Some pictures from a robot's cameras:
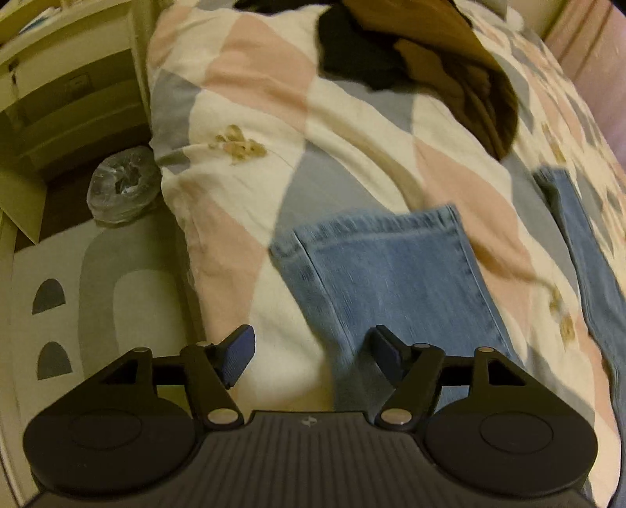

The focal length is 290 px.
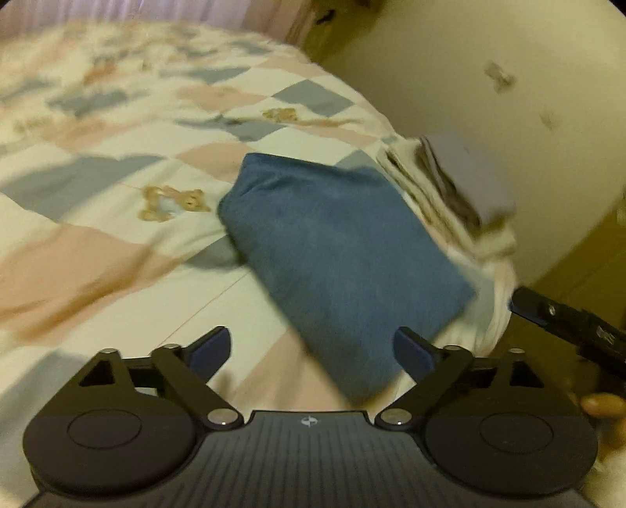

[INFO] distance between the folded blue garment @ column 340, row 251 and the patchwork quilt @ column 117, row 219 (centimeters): 21.4
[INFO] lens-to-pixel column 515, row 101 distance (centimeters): 102.1
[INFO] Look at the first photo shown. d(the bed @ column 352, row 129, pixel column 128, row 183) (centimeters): 75.9
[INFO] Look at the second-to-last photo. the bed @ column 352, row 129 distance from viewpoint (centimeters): 24.8
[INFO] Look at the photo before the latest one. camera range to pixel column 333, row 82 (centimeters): 26.8
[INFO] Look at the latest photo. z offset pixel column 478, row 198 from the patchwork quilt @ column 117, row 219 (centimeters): 21.4
